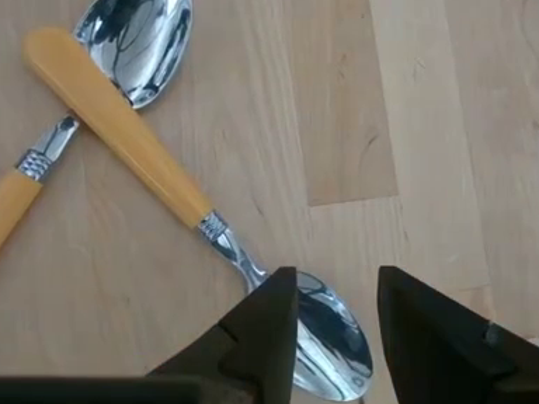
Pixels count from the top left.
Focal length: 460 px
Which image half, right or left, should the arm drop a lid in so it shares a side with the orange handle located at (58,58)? left
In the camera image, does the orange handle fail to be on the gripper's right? yes
